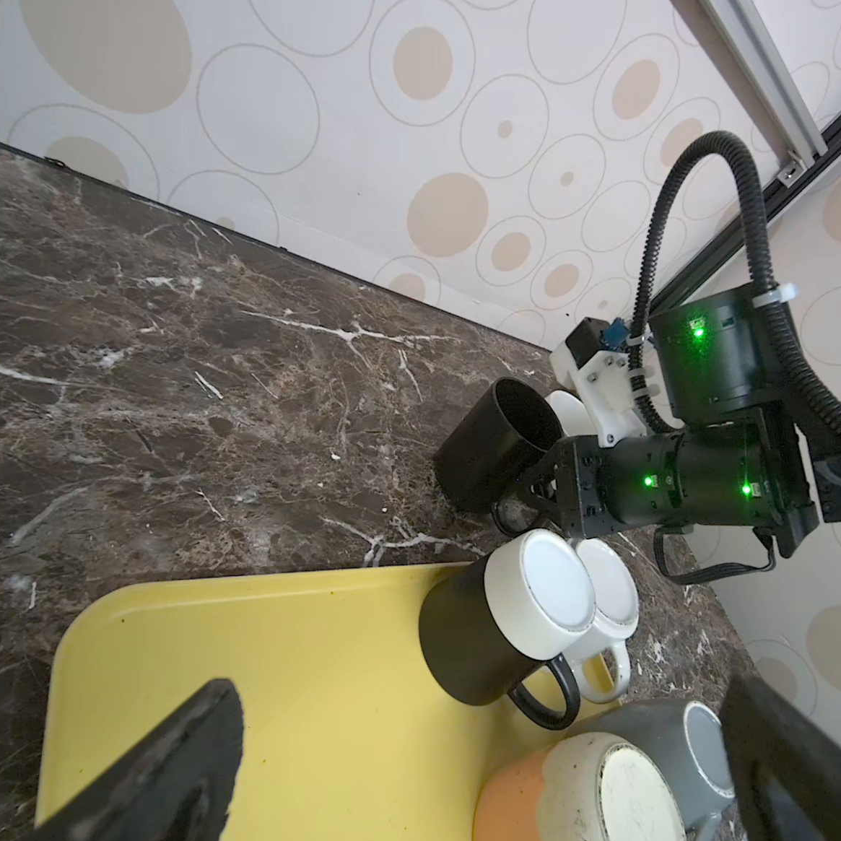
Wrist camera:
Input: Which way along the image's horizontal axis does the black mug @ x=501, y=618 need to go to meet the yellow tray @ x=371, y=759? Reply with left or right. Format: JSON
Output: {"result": "left"}
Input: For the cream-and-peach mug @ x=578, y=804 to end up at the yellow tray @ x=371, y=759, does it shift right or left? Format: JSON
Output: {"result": "left"}
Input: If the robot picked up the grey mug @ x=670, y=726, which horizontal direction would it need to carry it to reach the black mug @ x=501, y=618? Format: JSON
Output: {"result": "left"}
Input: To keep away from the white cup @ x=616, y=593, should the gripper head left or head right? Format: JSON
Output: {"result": "left"}
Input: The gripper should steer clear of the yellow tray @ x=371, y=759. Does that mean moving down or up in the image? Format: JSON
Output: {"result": "up"}
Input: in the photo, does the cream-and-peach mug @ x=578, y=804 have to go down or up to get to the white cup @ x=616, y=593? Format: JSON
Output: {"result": "up"}
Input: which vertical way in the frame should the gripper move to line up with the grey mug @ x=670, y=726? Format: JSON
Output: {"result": "down"}
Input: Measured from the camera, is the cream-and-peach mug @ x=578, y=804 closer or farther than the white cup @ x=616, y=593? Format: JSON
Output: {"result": "closer"}
